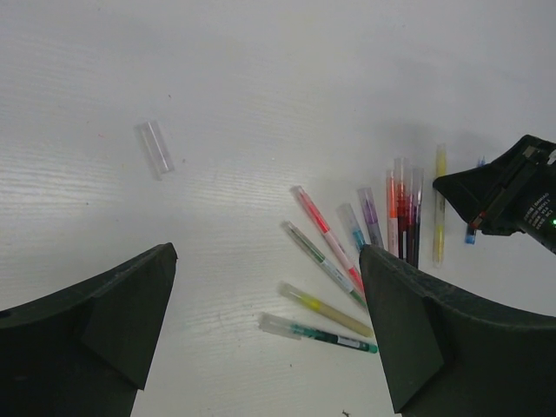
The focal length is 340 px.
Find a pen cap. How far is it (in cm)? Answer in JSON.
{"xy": [366, 193], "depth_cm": 36.0}
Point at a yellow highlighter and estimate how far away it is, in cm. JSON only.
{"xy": [287, 290], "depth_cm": 31.6}
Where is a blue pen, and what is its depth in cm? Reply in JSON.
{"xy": [346, 213], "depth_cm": 34.9}
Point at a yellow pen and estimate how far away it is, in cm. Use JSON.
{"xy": [440, 149], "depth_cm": 42.0}
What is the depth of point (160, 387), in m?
0.262
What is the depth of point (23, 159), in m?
0.223
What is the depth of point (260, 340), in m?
0.303
